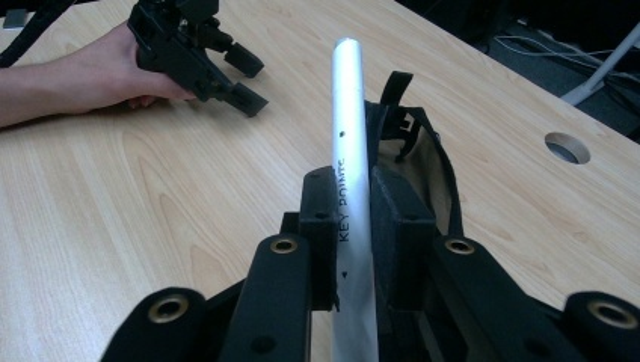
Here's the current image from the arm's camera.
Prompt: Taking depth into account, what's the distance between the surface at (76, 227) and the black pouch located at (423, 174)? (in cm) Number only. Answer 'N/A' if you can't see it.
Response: 28.9

